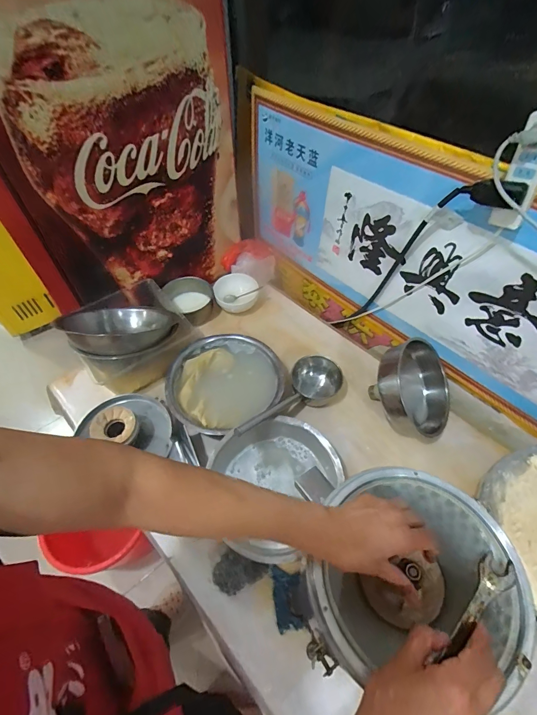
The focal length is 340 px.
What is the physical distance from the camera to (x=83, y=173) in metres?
0.82

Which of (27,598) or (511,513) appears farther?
(511,513)

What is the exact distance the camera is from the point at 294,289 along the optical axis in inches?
51.59

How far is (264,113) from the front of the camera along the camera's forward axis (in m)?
1.01

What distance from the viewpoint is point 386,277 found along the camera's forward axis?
958 mm

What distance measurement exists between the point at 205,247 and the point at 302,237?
334 mm

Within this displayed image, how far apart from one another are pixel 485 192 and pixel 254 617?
0.96 metres

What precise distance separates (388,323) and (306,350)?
0.888ft

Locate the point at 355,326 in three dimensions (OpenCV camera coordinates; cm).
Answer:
(29.3, -10.5, 116.0)

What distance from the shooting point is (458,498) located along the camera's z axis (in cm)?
43.6

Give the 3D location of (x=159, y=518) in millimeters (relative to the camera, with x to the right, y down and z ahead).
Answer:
(-107, 157, 334)

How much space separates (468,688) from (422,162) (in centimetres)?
85.1

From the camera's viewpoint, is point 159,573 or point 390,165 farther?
point 159,573

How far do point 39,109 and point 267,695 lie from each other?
1.23m

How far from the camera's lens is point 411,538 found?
14.84 inches

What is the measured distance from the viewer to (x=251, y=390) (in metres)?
0.95

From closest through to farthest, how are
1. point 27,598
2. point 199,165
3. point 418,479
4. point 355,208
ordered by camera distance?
1. point 27,598
2. point 418,479
3. point 355,208
4. point 199,165

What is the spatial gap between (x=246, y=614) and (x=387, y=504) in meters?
0.52

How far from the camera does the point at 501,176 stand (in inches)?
25.56

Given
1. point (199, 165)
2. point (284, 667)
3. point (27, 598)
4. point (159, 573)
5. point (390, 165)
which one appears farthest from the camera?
point (159, 573)

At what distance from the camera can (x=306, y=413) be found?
3.350 ft

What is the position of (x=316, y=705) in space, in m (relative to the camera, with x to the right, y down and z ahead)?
(0.087, 0.630, 0.620)

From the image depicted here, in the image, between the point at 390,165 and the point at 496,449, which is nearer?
the point at 390,165
